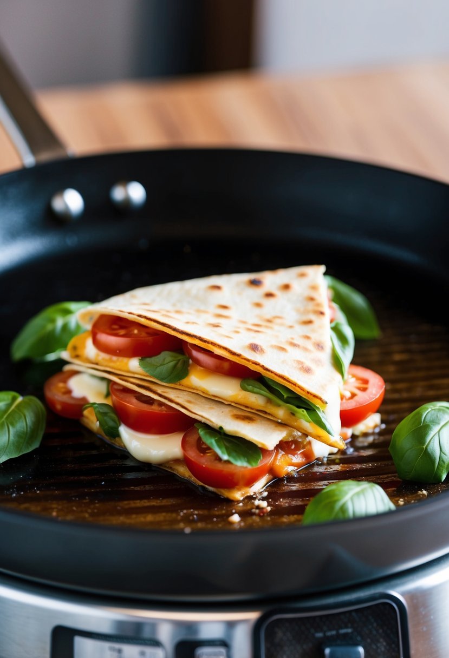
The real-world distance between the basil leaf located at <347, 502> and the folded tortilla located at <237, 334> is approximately 12.7 centimeters.
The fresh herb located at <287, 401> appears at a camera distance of 63.2 centimeters.
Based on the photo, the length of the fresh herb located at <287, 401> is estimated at 5.1 centimeters.
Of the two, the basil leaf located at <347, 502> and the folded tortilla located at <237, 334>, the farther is the folded tortilla.
